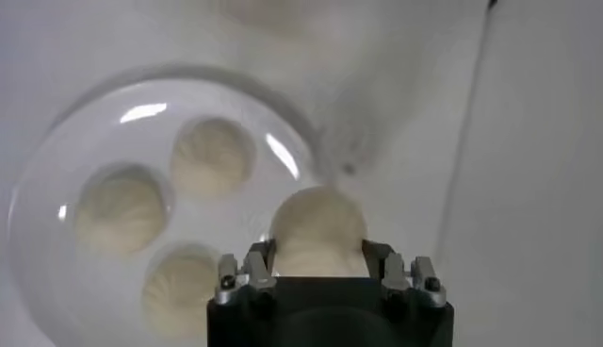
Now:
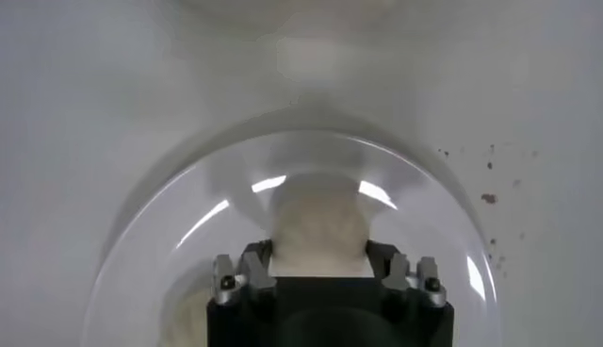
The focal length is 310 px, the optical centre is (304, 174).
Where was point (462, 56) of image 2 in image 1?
[350, 62]
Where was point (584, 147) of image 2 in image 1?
[425, 150]
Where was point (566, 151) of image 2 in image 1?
[412, 149]
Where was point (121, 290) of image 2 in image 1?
[51, 166]
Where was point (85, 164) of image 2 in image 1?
[42, 69]
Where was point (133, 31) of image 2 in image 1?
out of view
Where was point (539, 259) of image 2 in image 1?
[376, 222]
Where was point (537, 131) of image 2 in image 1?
[394, 130]
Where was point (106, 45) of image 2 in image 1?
out of view
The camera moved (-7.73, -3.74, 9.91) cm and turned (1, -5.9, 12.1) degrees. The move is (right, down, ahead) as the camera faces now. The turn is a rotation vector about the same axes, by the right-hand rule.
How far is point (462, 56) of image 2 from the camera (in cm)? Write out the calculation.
In image 1: (350, 62)
Lens distortion: small
With the camera's turn undone = (350, 62) rotated by (-1, 5.9, -12.1) degrees = (358, 56)
Shift in x = 358 - 462 = -104 px
Pixels from centre = 358 - 304 = 54 px
Depth = (focal length * move right - pixels from centre * move ahead) / shift = (310 * (-7.73) - 54 * 9.91) / (-104) = (-2396.3 - 535.14) / (-104) = -2931.44 / (-104) = 28.2 cm
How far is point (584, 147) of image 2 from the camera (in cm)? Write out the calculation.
In image 1: (425, 150)
Lens distortion: small
With the camera's turn undone = (425, 150) rotated by (-1, 5.9, -12.1) degrees = (455, 125)
Shift in x = 455 - 584 = -129 px
Pixels from centre = 455 - 304 = 151 px
Depth = (focal length * move right - pixels from centre * move ahead) / shift = (310 * (-7.73) - 151 * 9.91) / (-129) = (-2396.3 - 1496.41) / (-129) = -3892.71 / (-129) = 30.2 cm
